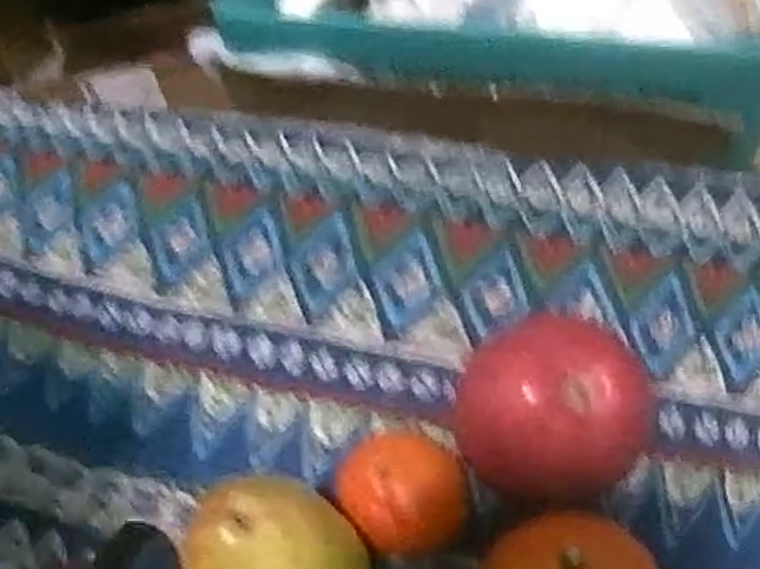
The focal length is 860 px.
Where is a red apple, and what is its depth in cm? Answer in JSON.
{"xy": [553, 402], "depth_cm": 28.1}
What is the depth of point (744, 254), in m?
0.357
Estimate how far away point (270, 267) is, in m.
0.359
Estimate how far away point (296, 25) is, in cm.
46.9
